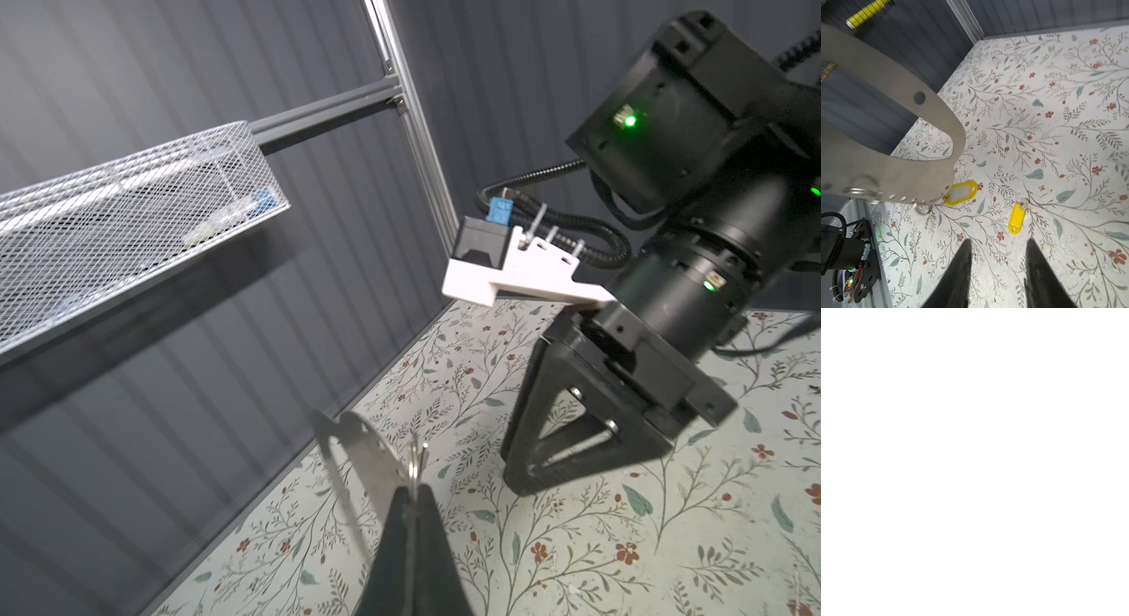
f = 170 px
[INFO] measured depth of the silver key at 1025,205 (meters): 0.290
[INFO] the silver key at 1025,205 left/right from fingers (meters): right 0.047
